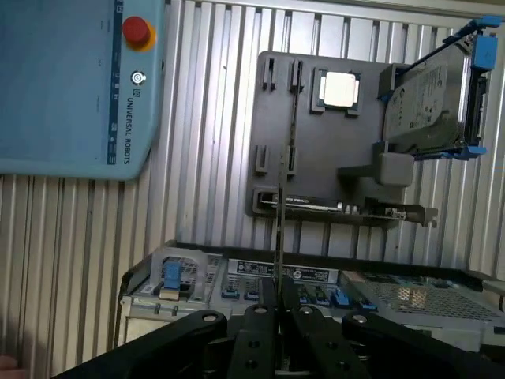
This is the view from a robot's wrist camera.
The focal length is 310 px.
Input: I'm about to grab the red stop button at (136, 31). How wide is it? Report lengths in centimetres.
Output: 2.8 cm
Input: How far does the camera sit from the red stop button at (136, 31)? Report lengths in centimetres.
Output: 34.6 cm
